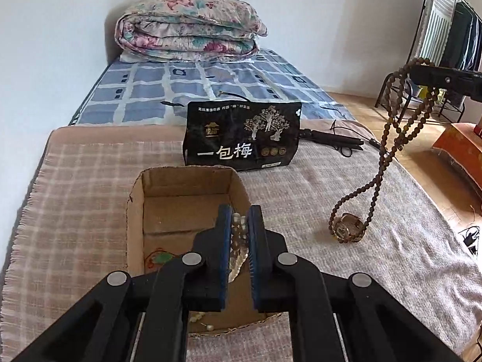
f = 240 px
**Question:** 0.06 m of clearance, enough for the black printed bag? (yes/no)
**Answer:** no

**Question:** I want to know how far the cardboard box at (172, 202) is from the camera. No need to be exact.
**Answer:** 0.40 m

